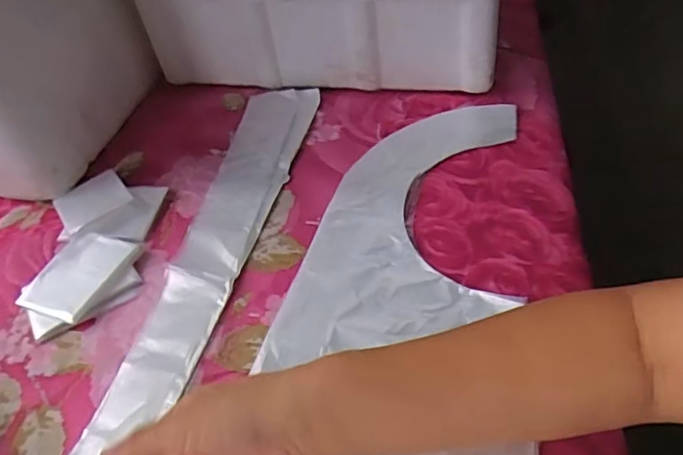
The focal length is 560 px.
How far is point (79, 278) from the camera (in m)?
0.47
